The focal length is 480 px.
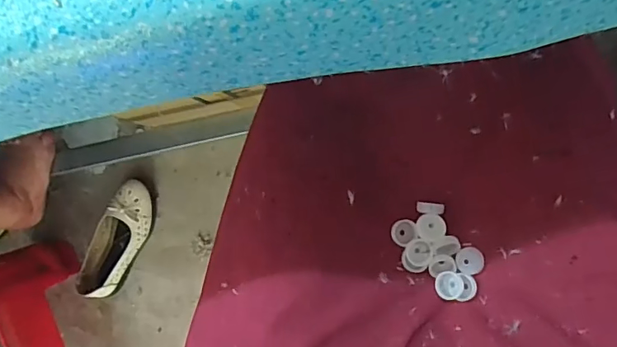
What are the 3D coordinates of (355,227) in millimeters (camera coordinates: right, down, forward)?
(29, 34, 296)

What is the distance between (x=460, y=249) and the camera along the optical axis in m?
0.290

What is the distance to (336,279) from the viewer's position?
288mm

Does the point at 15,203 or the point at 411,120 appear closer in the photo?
the point at 411,120

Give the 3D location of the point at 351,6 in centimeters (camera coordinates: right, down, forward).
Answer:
(1.2, -4.5, 13.1)

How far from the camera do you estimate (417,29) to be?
0.138 meters

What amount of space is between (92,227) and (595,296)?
941 mm

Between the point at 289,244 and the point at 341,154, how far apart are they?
6.5cm

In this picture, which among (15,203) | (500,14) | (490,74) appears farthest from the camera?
(15,203)

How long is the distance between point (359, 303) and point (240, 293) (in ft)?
0.237

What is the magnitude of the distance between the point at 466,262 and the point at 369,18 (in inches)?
7.73

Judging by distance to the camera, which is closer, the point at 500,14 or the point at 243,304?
the point at 500,14

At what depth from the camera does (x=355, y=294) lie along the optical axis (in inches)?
11.34

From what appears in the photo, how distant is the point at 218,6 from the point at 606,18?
0.363 ft

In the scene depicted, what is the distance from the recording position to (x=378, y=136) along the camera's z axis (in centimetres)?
30.2

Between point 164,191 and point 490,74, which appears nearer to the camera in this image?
point 490,74

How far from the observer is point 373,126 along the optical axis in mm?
302

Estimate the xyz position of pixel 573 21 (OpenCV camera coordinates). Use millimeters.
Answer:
(76, -44, 136)

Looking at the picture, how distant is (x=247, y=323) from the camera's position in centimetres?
28.3

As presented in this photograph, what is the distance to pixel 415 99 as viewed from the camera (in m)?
0.296

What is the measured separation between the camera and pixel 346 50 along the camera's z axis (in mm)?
147

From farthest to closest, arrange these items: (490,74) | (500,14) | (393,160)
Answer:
(393,160) > (490,74) > (500,14)

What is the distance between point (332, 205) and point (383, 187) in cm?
3.5
